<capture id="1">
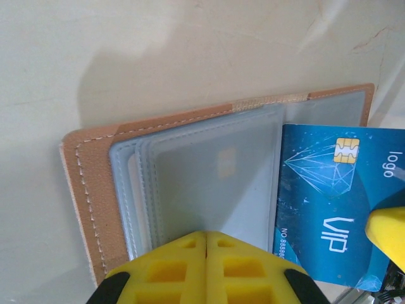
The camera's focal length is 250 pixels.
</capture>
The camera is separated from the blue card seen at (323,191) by 109 mm.
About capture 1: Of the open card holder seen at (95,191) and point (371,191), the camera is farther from point (371,191).
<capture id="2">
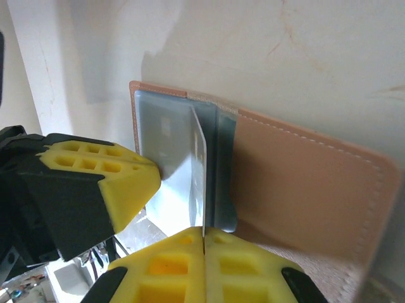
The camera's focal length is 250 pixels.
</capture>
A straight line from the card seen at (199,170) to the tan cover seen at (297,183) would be 53 mm long.
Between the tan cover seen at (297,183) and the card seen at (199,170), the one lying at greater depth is the card.
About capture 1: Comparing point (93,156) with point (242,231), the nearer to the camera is point (93,156).
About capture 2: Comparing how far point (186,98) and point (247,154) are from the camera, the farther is point (186,98).
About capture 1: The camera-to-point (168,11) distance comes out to 73 mm.
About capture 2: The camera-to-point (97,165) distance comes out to 137 mm.
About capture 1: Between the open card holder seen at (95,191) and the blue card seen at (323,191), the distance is 92 mm.
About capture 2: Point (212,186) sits 129 mm from the camera.
